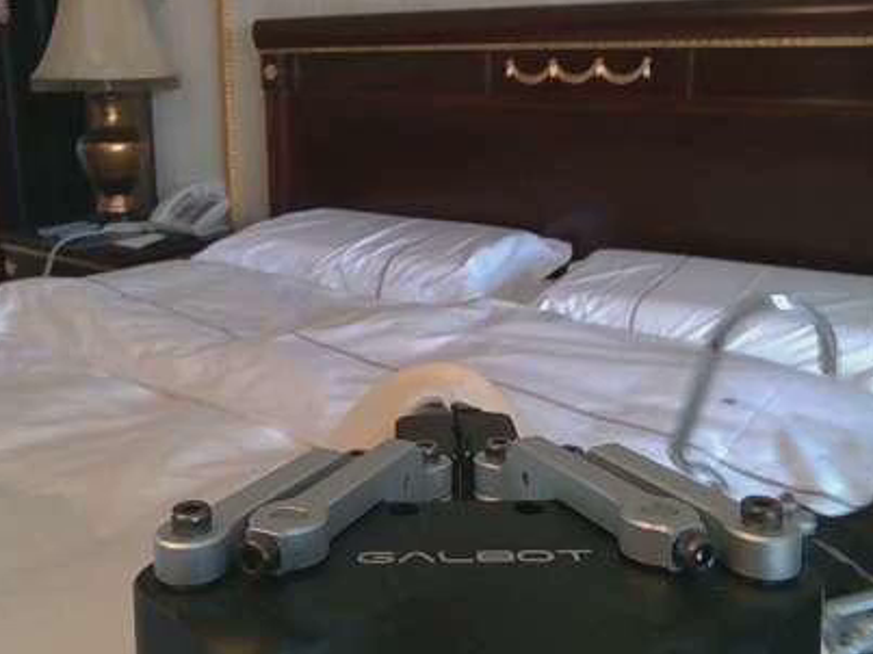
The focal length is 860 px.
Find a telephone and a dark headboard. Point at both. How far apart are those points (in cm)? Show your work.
Telephone: at (198, 208), depth: about 249.1 cm
Dark headboard: at (843, 133), depth: about 162.4 cm
Gap across the image: about 144.4 cm
Depth gap = 249.1 - 162.4 = 86.7 cm
Total distance = sqrt(gap across the image^2 + depth gap^2) = sqrt(144.4^2 + 86.7^2) = 168.4 cm
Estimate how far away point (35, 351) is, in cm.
149.1
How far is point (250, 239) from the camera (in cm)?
206.1
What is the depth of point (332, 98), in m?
2.31
